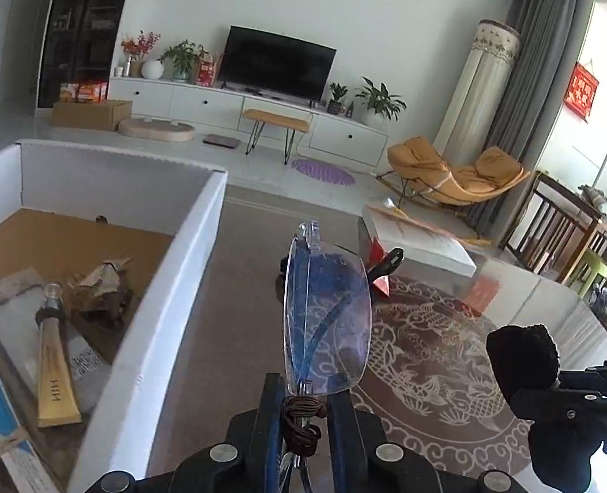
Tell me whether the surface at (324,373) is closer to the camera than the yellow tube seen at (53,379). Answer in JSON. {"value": true}
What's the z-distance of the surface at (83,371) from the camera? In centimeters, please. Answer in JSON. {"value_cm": 21.1}
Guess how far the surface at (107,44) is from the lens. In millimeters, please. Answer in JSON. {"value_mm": 2393}
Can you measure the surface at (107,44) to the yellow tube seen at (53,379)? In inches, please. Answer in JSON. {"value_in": 129.0}
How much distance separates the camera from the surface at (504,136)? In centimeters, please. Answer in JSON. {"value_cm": 246.0}
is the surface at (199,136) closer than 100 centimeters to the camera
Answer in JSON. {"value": false}
